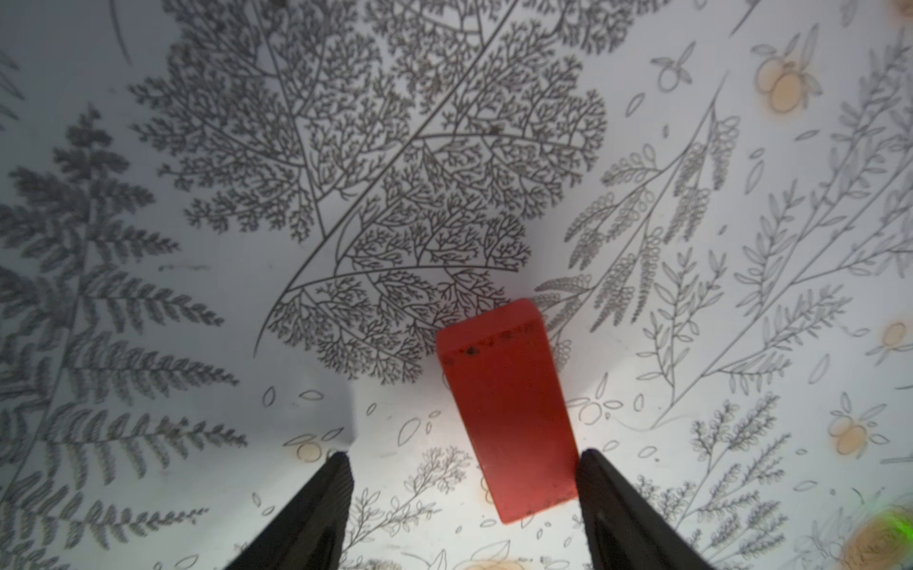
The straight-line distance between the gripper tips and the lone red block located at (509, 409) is 0.02 m.
